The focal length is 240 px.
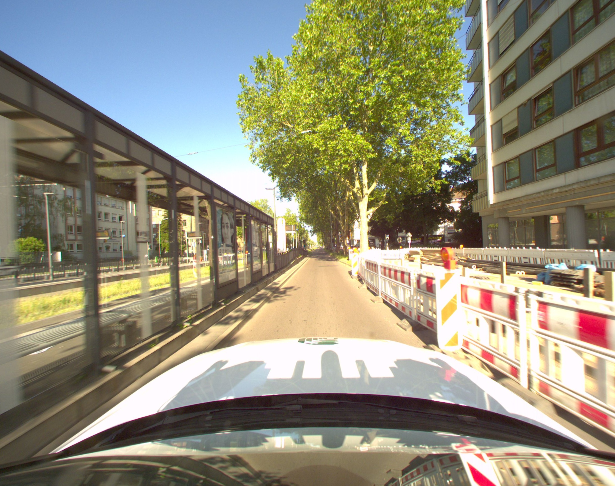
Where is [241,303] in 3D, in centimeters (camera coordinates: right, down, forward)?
(-166, 152, 622)

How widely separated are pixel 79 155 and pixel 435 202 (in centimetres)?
3953

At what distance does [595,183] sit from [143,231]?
1605 cm

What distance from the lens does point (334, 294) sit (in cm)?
775

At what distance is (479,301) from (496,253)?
14.6m

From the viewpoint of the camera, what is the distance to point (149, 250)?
3311 millimetres

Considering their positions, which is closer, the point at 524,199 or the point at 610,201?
the point at 610,201

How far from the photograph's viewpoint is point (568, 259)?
32.9ft

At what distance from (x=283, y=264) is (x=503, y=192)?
1461cm

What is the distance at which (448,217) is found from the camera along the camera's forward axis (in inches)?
1306

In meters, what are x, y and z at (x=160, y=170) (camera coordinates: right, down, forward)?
(-2.08, -1.01, 3.53)

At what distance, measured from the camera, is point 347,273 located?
13.7 metres

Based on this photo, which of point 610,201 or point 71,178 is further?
point 610,201

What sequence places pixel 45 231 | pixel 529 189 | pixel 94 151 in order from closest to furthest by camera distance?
pixel 94 151, pixel 529 189, pixel 45 231

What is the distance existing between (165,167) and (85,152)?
1.26m

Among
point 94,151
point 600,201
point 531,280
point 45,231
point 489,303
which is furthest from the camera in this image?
point 45,231

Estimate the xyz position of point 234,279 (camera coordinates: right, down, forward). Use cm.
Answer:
(-186, 93, 631)

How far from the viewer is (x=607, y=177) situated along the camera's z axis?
9331 mm

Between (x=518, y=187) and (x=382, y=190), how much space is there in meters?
8.32

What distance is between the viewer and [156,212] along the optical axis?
261ft

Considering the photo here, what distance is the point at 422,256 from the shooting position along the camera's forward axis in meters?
21.5

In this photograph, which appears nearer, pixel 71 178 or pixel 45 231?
pixel 71 178

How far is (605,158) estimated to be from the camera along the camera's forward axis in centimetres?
966
